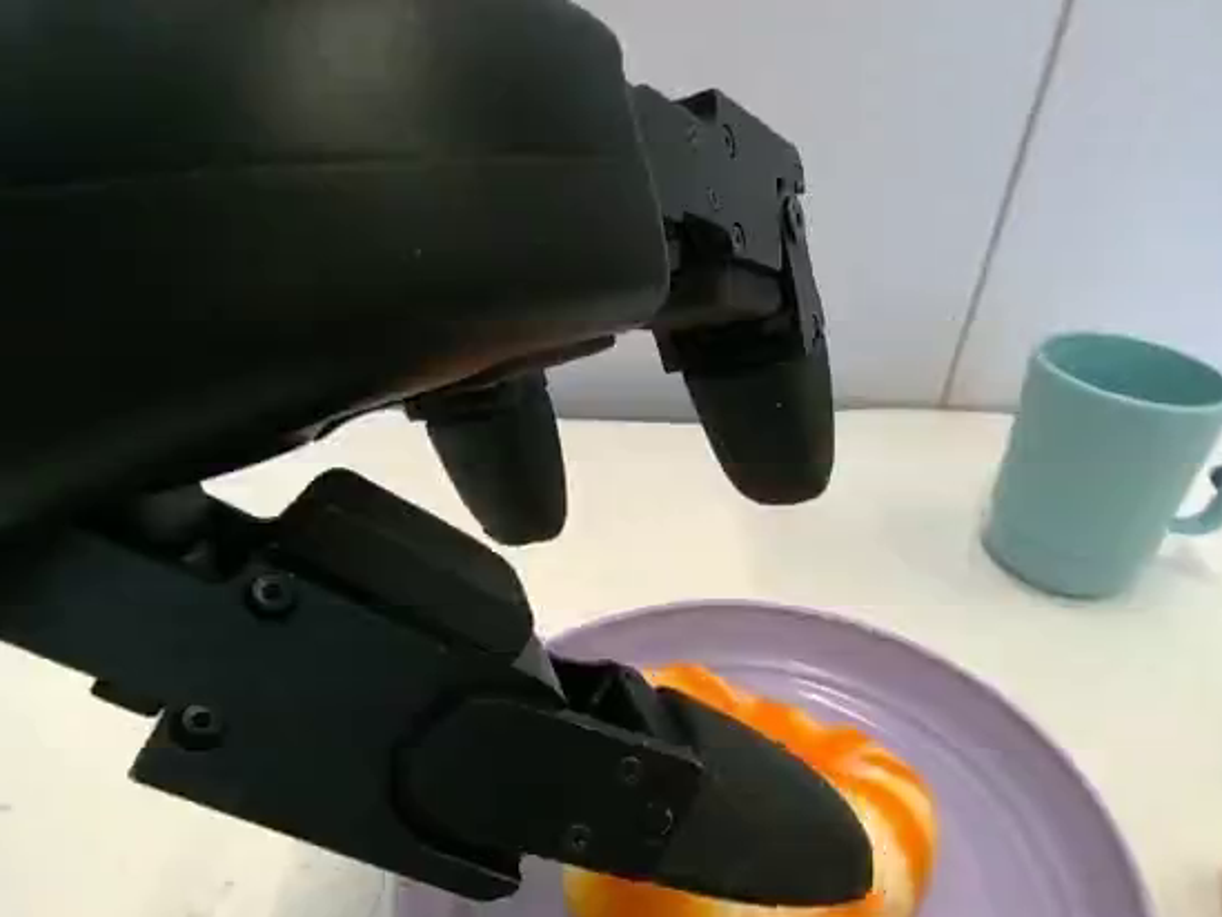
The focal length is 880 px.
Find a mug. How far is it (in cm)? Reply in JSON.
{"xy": [1122, 417], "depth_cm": 33.0}
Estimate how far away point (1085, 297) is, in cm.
48.9
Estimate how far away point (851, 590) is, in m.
0.380
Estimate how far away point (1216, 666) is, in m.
0.362
